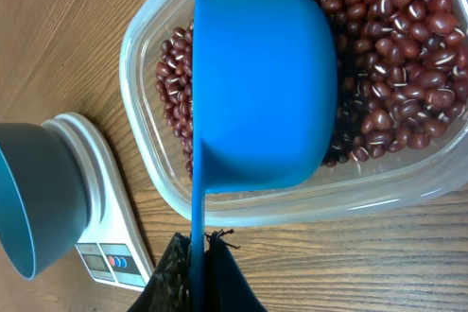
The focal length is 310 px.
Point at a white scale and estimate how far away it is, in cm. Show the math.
Pixel: (111, 249)
Edge pixels: (63, 114), (125, 287)
Span in pixels = sqrt((125 - 63)^2 + (287 - 114)^2) = 184 px
Physical span: about 21.5 cm
Depth = focal length * physical span / span in pixels = 310 * 21.5 / 184 = 36.2 cm
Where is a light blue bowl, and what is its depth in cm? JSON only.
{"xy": [31, 185], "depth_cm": 26.2}
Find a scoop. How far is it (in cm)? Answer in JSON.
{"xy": [264, 66], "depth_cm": 9.6}
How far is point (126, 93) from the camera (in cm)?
17.3
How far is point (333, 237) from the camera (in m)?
0.189
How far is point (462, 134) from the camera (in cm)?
8.4
